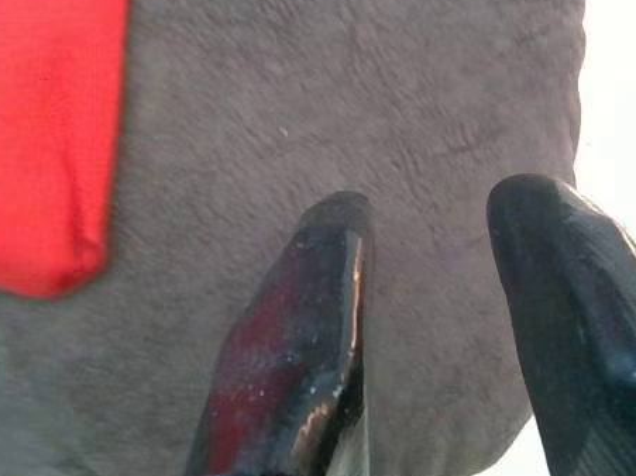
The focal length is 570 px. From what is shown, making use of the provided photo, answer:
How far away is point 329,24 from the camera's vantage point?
0.127 meters

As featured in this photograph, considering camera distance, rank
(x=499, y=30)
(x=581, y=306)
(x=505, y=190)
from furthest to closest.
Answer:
(x=499, y=30) → (x=505, y=190) → (x=581, y=306)

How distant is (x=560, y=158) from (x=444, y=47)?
4.4 cm

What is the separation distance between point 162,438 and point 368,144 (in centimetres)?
8.6

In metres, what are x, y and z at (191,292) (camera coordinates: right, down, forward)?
(-0.029, 0.012, 0.132)

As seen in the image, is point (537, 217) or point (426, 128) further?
point (426, 128)

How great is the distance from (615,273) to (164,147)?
0.096 m

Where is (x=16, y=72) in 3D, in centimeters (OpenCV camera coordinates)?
(-6.0, -3.3, 11.3)

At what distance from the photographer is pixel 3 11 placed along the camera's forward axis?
11.3 cm

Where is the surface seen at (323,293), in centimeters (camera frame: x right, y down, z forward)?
(0.1, 0.6, 6.4)

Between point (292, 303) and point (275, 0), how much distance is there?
0.086 metres

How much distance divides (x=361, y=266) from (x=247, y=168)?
2.57 inches

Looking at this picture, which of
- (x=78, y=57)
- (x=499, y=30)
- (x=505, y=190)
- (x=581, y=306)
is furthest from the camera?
(x=499, y=30)

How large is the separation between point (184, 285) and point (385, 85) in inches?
2.61

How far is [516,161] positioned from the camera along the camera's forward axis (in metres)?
0.142

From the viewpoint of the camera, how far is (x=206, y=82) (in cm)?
12.6

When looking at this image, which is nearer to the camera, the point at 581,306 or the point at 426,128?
the point at 581,306

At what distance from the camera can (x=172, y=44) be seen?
0.405 feet

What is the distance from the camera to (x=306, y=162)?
13.1 centimetres

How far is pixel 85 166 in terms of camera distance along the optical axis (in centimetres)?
11.8

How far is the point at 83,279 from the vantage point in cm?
12.5

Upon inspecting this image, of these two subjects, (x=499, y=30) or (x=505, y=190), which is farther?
(x=499, y=30)

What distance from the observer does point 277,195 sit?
131 millimetres
